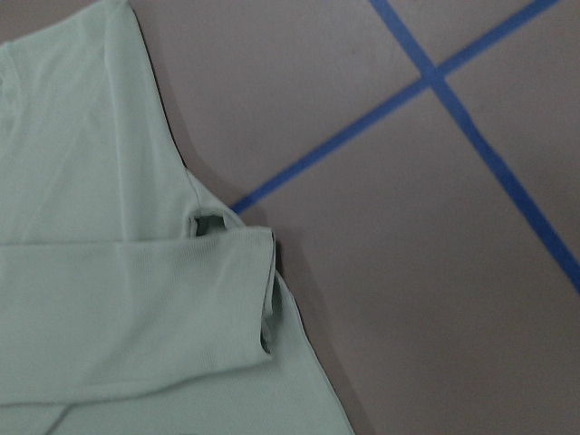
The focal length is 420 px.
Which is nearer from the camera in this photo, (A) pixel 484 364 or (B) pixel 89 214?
(A) pixel 484 364

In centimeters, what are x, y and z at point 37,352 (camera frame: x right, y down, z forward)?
(-24.2, 13.0, 39.8)

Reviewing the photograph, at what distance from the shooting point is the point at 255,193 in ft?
1.085

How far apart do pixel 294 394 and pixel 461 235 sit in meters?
0.163

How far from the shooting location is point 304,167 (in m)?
0.317

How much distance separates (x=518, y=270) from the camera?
260 mm

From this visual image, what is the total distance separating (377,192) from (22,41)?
41.6 cm

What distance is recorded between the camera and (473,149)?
275 mm

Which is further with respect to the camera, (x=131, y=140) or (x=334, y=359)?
(x=131, y=140)

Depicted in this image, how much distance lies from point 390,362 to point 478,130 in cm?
16.6

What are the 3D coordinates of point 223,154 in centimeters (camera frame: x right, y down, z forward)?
(-5.6, -5.1, 34.4)

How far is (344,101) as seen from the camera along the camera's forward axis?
12.19 inches

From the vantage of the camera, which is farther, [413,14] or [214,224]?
[214,224]

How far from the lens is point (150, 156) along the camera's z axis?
0.365m

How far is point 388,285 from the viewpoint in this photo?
0.945 ft

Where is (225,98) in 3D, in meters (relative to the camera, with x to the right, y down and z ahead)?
(-0.055, -0.098, 0.348)

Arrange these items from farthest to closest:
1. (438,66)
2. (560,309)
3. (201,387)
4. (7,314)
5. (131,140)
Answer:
(7,314), (131,140), (201,387), (438,66), (560,309)

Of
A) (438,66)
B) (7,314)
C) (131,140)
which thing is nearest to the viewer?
(438,66)

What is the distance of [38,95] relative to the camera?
430mm

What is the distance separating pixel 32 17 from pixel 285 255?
385 millimetres

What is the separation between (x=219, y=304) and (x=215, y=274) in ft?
0.077

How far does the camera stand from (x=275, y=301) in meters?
0.313

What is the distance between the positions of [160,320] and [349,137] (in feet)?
0.696
